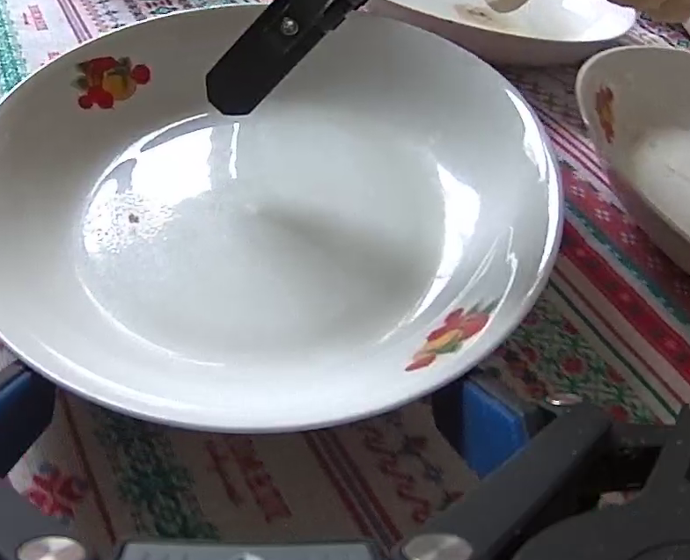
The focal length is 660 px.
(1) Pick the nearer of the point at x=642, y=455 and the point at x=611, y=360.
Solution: The point at x=642, y=455 is nearer.
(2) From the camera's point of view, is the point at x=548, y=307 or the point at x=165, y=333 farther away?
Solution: The point at x=548, y=307, by depth.
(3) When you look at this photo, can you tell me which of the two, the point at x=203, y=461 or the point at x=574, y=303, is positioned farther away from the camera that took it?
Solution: The point at x=574, y=303 lies farther out.
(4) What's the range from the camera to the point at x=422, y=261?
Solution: The point at x=422, y=261 sits about 18 centimetres away.
